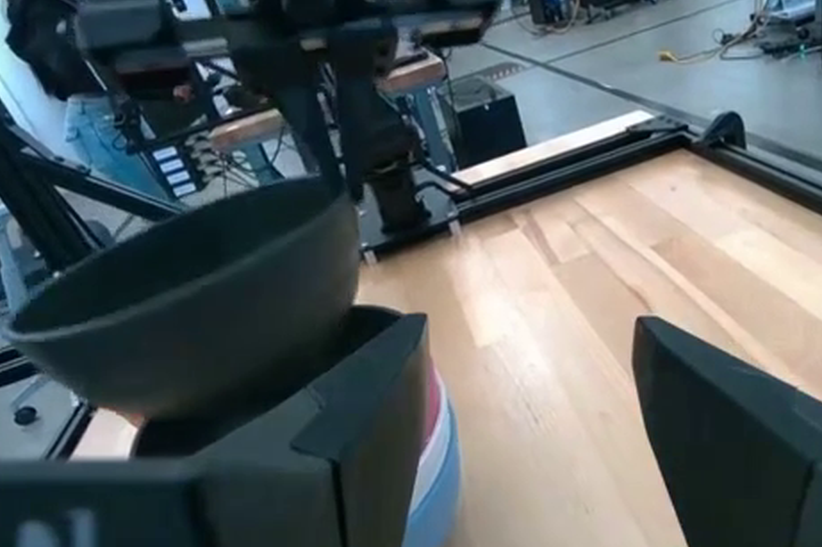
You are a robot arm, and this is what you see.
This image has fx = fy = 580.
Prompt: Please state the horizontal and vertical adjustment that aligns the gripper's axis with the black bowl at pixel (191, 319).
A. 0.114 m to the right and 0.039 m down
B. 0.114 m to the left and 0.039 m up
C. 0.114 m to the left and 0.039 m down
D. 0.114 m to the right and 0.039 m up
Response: C

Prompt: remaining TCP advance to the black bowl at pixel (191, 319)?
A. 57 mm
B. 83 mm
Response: B

